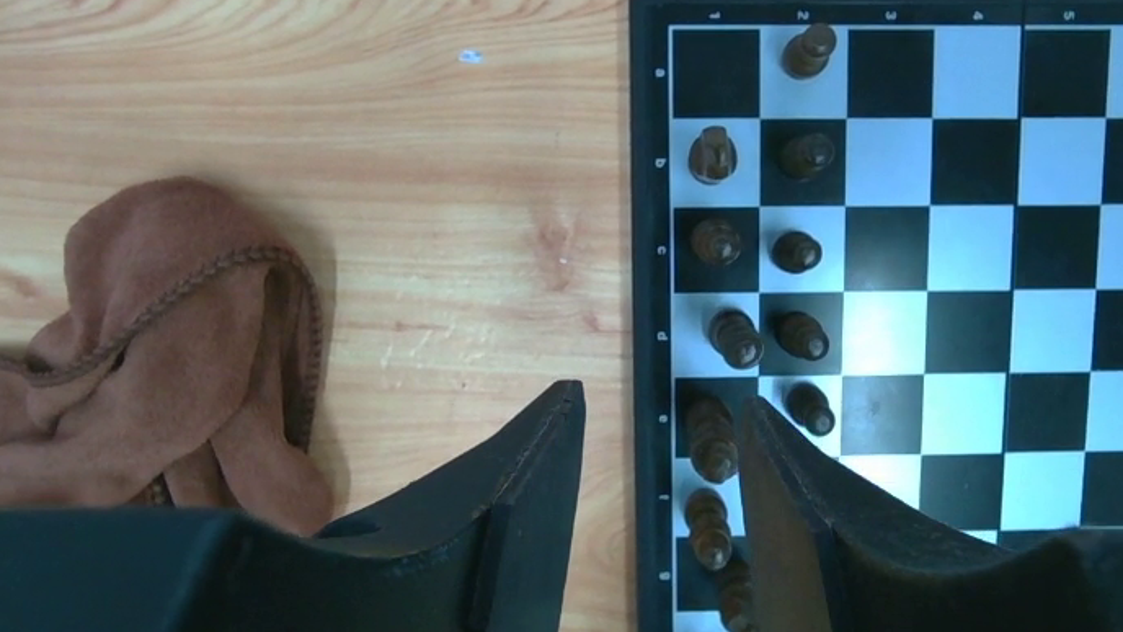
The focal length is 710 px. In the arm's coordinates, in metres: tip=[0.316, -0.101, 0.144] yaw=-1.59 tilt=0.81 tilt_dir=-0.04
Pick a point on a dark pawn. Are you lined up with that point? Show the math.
Dark pawn: at (810, 49)
Spot straight below the gripper: (656, 347)
Gap right in the image ≈ 0.048 m
Gap up in the image ≈ 0.102 m
Image right, in the arm's axes = (cos(yaw), sin(yaw)) = (cos(-1.59), sin(-1.59)) = (-0.019, -1.000)
Image up, in the arm's axes = (-sin(yaw), cos(yaw)) = (1.000, -0.019)
Move = gap right · image right + gap up · image up = 0.048 · (-0.019, -1.000) + 0.102 · (1.000, -0.019) = (0.101, -0.050) m
Goal = tip + move = (0.316, -0.101) + (0.101, -0.050) = (0.417, -0.151) m
Length of the move = √(0.101² + (-0.050)²) = 0.113 m
Lined up (within 0.02 m)? 0.113 ≥ 0.02, so no
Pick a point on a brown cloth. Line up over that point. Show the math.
Brown cloth: at (152, 405)
Spot straight below the gripper: (656, 347)
Gap right in the image ≈ -0.170 m
Gap up in the image ≈ -0.019 m
Image right, in the arm's axes = (cos(yaw), sin(yaw)) = (cos(-1.59), sin(-1.59)) = (-0.019, -1.000)
Image up, in the arm's axes = (-sin(yaw), cos(yaw)) = (1.000, -0.019)
Move = gap right · image right + gap up · image up = -0.170 · (-0.019, -1.000) + (-0.019) · (1.000, -0.019) = (-0.016, 0.170) m
Goal = tip + move = (0.316, -0.101) + (-0.016, 0.170) = (0.300, 0.069) m
Length of the move = √((-0.016)² + 0.170²) = 0.171 m
Lined up already (within 0.02 m)? 0.171 ≥ 0.02, so no
